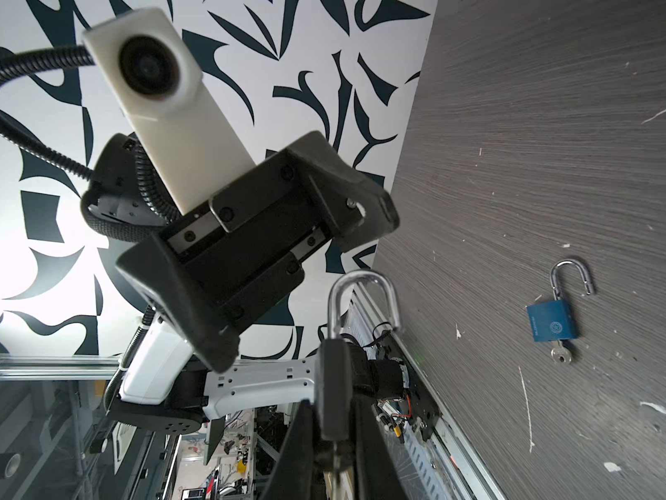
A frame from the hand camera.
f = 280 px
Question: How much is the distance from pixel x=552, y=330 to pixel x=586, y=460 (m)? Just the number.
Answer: 0.104

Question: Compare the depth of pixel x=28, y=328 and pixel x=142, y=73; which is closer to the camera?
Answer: pixel x=142, y=73

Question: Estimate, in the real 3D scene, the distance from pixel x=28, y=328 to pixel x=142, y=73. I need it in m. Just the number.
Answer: 0.822

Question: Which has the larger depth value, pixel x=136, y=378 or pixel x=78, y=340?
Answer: pixel x=78, y=340

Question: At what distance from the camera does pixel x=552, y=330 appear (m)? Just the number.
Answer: 0.271

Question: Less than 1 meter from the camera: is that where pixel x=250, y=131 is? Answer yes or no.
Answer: Yes

